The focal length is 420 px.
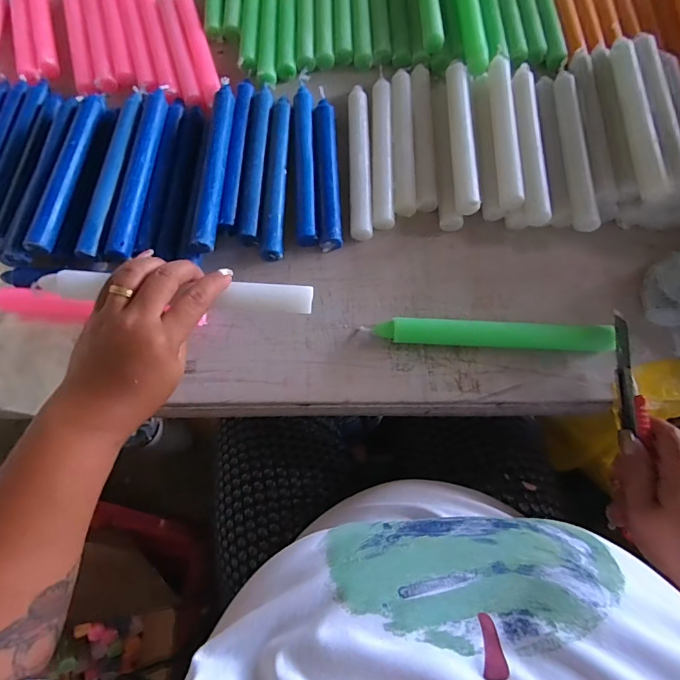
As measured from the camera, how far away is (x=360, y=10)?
53.2cm

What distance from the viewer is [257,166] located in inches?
17.51

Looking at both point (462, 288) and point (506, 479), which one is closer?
point (462, 288)

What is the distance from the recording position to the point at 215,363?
392mm

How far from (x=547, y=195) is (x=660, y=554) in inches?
12.08

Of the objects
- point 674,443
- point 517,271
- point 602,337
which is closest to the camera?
point 674,443

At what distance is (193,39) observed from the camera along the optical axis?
52.0 cm

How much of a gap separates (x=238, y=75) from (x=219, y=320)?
30.5 cm

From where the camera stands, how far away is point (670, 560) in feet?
0.96

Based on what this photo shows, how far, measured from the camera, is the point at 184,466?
1116mm

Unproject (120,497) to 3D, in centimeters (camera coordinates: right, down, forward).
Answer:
(-53.8, 38.6, 104.4)

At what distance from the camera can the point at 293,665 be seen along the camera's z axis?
0.20 metres

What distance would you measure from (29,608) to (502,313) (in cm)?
41.5

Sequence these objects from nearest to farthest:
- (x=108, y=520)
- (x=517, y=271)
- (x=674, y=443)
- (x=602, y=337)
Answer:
(x=674, y=443) → (x=602, y=337) → (x=517, y=271) → (x=108, y=520)

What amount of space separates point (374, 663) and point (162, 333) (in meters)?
0.22

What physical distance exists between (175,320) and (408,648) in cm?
22.8

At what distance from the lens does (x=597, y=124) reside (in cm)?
43.8

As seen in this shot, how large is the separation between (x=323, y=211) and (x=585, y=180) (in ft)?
0.84

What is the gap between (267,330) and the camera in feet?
1.32

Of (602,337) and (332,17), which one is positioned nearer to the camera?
(602,337)

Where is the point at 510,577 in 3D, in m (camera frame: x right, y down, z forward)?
(0.089, 0.124, 0.222)

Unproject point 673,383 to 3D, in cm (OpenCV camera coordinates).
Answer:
(29.2, 3.8, 37.2)

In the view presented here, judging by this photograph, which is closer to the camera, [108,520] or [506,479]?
[506,479]
